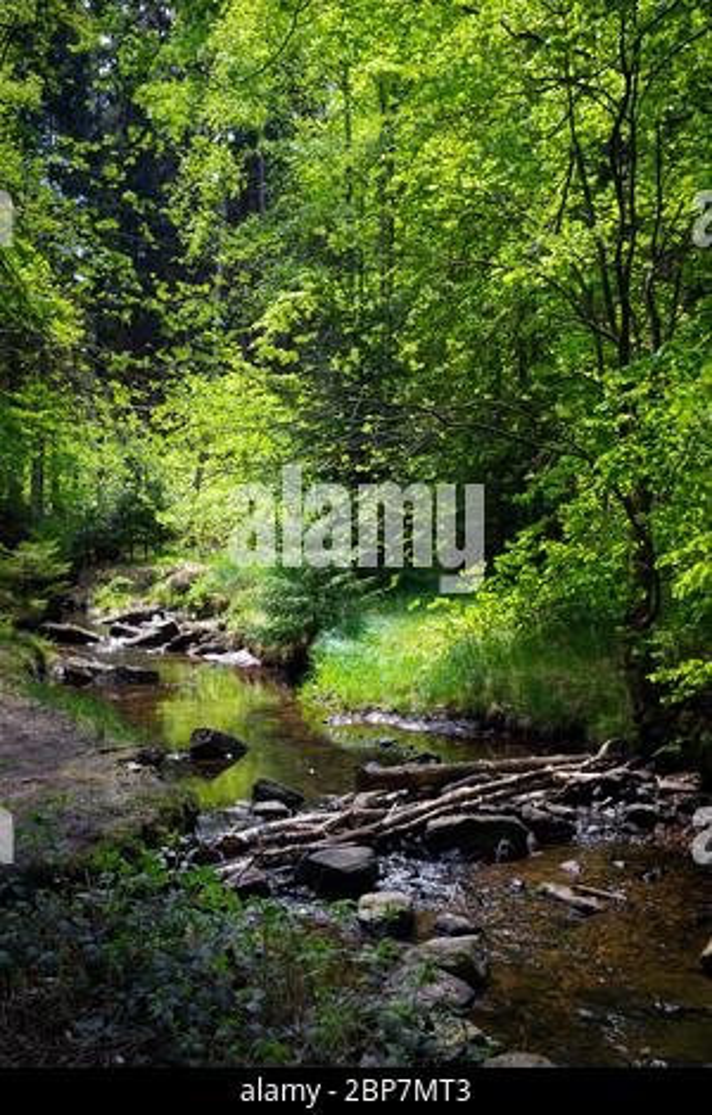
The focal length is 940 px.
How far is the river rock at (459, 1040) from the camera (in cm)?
456.2
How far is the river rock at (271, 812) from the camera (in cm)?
932.8
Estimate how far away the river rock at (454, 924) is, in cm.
673.8
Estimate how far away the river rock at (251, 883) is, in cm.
732.0
